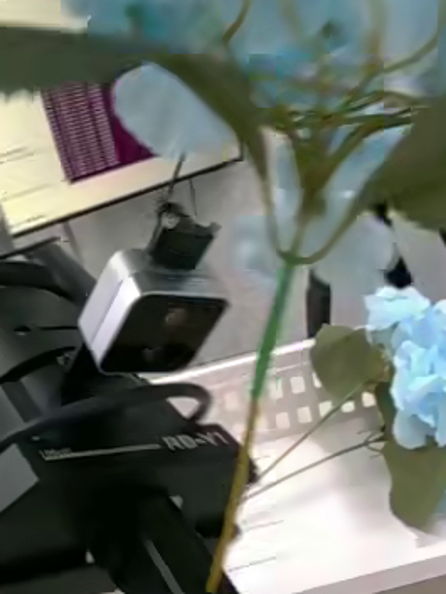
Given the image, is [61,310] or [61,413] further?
[61,310]

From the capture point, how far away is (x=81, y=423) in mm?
246

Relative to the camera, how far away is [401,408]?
0.554m

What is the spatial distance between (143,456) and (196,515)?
0.043 meters

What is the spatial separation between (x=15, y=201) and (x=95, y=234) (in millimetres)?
395

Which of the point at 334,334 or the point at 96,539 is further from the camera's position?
the point at 334,334

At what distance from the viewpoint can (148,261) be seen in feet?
0.749

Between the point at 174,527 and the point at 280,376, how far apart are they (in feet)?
1.619

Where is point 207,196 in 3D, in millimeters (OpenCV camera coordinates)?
(-47, -314, 2159)

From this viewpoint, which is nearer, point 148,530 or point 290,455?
point 148,530

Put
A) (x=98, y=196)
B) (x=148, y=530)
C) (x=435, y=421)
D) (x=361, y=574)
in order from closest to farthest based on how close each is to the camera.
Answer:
(x=148, y=530)
(x=361, y=574)
(x=435, y=421)
(x=98, y=196)

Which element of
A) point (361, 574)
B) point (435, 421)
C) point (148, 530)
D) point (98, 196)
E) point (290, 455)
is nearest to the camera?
point (148, 530)

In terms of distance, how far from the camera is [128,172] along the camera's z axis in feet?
6.111

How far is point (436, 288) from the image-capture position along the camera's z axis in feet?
7.408

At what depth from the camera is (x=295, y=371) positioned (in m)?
0.716

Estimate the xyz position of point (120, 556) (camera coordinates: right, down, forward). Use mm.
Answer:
(-37, 94, 231)

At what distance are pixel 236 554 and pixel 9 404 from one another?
40.1 centimetres

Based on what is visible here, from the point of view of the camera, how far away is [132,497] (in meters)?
0.237

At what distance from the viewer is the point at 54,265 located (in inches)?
13.84

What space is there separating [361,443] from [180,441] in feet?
1.584

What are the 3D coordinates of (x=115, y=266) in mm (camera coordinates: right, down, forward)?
(-36, -10, 226)

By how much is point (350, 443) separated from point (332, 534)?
0.137 meters

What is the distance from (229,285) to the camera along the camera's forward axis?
89.43 inches
